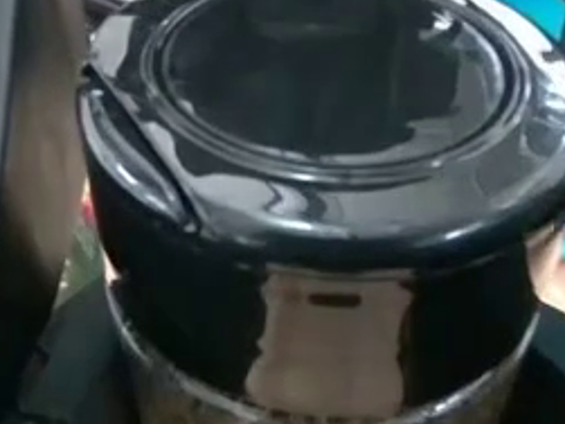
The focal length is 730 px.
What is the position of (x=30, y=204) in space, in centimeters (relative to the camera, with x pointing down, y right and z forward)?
(-0.1, -2.4, 6.9)

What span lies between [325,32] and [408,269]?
0.084ft

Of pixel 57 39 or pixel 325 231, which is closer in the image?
pixel 325 231

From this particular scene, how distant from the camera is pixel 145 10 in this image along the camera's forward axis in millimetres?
68

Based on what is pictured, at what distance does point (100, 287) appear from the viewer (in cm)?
8.9

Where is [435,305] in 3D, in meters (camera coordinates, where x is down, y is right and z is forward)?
(0.007, 0.011, 0.054)

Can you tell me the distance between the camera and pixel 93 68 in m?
0.061

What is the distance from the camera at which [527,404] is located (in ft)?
0.252

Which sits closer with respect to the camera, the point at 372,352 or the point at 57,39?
the point at 372,352

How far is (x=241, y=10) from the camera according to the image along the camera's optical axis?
0.068 meters

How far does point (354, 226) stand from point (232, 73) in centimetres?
1.9

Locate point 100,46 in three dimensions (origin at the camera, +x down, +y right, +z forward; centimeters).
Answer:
(-1.5, -1.6, 6.3)

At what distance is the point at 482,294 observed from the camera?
55mm

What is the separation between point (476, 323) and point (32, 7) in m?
0.055

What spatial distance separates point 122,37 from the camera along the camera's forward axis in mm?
64

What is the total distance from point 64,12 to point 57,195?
0.028 meters

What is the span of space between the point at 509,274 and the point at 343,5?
30 millimetres

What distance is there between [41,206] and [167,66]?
0.021m

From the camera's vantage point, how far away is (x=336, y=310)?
0.173 ft

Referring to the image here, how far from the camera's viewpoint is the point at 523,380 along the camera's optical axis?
77 mm
